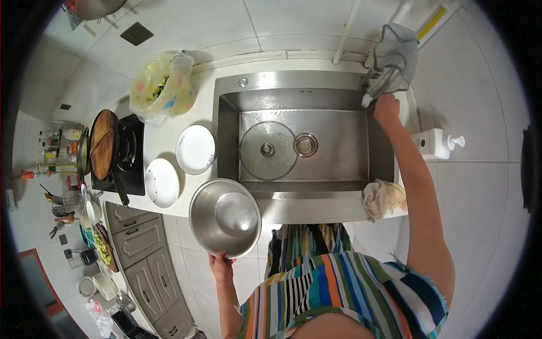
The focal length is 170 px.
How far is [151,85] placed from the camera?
0.491m

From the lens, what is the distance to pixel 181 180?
24.72 inches

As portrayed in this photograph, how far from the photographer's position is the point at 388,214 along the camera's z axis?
51.1 cm

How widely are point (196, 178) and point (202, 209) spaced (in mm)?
126

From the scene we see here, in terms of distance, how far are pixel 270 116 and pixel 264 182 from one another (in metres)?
0.309

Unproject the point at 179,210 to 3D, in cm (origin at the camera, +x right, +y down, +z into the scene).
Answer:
(-37.4, 16.8, 63.8)

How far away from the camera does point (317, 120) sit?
0.818 meters

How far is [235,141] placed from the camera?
790 mm

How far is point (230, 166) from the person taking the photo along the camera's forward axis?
0.771 meters

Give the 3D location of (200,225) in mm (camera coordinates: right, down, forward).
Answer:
(-235, 190, 533)

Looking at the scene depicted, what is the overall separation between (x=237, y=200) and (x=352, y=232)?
1.177 metres

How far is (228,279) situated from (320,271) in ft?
0.919

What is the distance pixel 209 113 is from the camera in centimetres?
59.9

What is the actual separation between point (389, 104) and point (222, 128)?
0.699 metres

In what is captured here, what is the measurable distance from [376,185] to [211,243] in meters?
0.583

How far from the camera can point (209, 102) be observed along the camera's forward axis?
1.967 ft

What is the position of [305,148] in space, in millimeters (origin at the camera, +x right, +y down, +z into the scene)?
(168, -99, 823)

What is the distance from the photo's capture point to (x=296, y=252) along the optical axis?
514 millimetres
